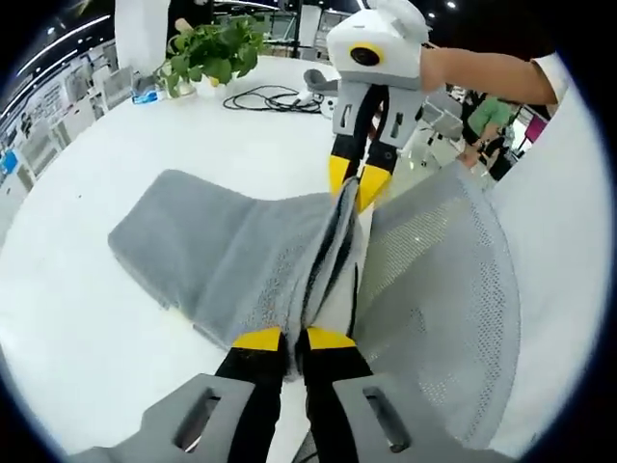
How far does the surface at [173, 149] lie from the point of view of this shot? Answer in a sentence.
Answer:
Seen from the camera, the surface at [173, 149] lies at a depth of 34.9 cm.
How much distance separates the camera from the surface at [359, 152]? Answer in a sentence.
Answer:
From where the picture was taken, the surface at [359, 152] is about 17.5 cm away.
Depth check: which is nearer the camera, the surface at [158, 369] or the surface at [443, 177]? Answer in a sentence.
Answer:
The nearer to the camera, of the surface at [158, 369] and the surface at [443, 177], is the surface at [158, 369].
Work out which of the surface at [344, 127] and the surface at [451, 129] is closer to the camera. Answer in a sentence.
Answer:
Measured from the camera, the closer of the surface at [344, 127] and the surface at [451, 129] is the surface at [344, 127].
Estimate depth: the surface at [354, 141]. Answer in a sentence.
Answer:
The distance from the camera to the surface at [354, 141] is 16.7 cm.
